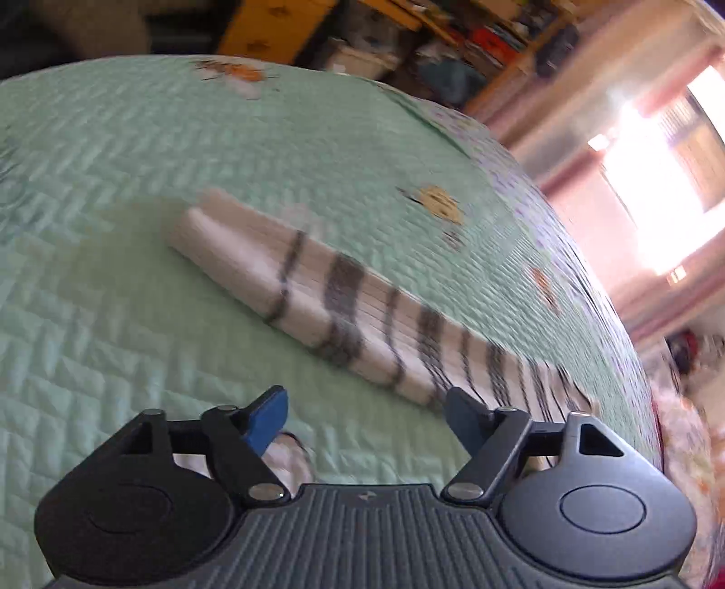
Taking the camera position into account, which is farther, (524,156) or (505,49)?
(524,156)

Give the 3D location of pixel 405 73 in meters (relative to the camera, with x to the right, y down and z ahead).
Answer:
(0.232, -1.435, 1.663)

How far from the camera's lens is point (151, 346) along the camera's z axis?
0.15 meters

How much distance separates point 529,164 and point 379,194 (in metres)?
1.99

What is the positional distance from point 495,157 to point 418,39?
4.046 ft

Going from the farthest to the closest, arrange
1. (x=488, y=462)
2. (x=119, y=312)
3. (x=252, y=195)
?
(x=252, y=195)
(x=119, y=312)
(x=488, y=462)

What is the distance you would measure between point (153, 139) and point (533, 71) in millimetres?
2191

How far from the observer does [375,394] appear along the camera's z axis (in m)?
0.23

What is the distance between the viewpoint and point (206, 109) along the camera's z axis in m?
0.26

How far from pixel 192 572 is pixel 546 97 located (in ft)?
7.77

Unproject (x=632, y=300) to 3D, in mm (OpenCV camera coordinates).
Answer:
(1903, -87, 1880)

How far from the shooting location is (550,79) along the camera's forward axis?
150.9 centimetres

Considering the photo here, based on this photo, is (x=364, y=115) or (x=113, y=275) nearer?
(x=113, y=275)

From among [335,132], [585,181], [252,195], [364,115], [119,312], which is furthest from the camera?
[585,181]

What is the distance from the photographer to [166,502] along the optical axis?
4.9 cm

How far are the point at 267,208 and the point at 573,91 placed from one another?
7.297 feet

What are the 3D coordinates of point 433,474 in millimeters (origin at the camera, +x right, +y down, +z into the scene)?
(49, 120, 226)

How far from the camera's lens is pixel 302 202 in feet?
0.93

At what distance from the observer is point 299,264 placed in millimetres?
228

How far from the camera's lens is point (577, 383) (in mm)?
500

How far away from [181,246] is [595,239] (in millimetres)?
2520

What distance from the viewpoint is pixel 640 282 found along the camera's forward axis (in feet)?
5.99

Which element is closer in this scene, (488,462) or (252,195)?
(488,462)
